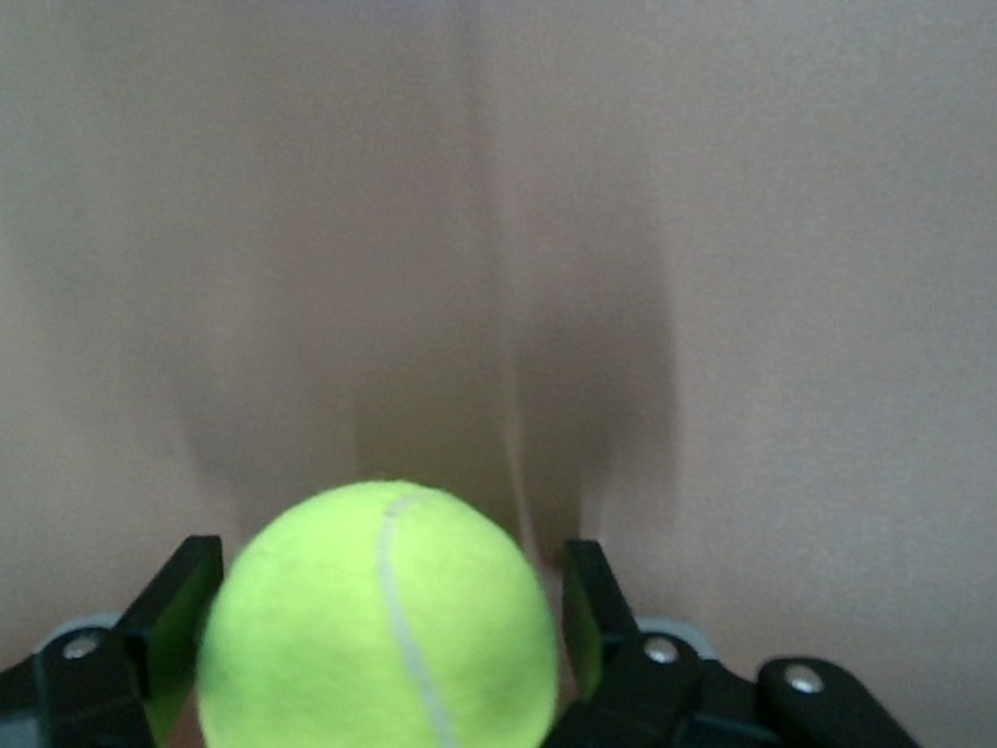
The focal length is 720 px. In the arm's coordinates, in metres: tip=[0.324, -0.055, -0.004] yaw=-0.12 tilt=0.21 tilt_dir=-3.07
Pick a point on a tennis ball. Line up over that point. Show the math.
Tennis ball: pixel (381, 619)
Where the gripper would land: (398, 567)
Error right in the picture ≈ 0.009 m, after correcting for the viewing angle (in raw pixels, the point is left of the landing spot)
Error up in the picture ≈ 0.015 m, after correcting for the viewing angle (in raw pixels, the point is below the landing spot)
Picture right, in the arm's axes = (cos(yaw), sin(yaw)) = (cos(-0.12), sin(-0.12)) = (0.993, -0.120)
Picture up, in the arm's axes = (-sin(yaw), cos(yaw)) = (0.120, 0.993)
Move = error right × picture right + error up × picture up = 0.009 × (0.993, -0.120) + 0.015 × (0.120, 0.993) = (0.011, 0.014) m
New position = tip + move = (0.324, -0.055) + (0.011, 0.014) = (0.335, -0.041) m
Length of the move = √(0.011² + 0.014²) = 0.018 m
Already lined up (within 0.02 m)? 0.018 < 0.02, so yes
